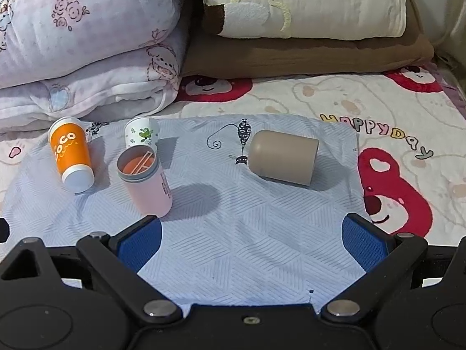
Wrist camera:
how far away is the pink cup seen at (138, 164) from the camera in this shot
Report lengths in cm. 40.3 cm
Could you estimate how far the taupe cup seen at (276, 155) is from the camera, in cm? 46.9 cm
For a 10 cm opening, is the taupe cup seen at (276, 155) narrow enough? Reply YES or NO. YES
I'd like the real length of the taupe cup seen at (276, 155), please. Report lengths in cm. 10.5 cm
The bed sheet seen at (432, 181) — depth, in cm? 52.0 cm
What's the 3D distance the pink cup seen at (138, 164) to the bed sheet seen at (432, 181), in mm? 516 mm
